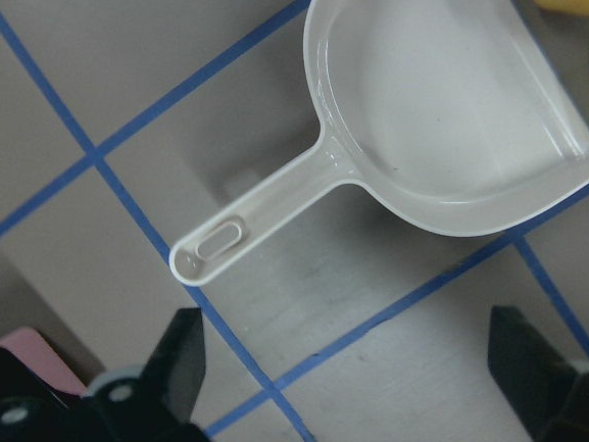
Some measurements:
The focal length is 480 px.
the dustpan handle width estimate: 2.9 centimetres.
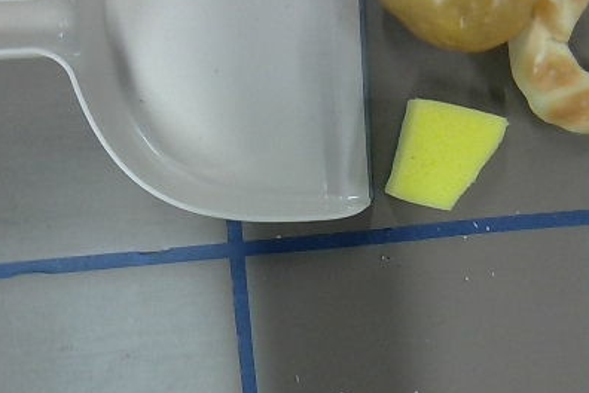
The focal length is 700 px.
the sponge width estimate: 5.1 centimetres.
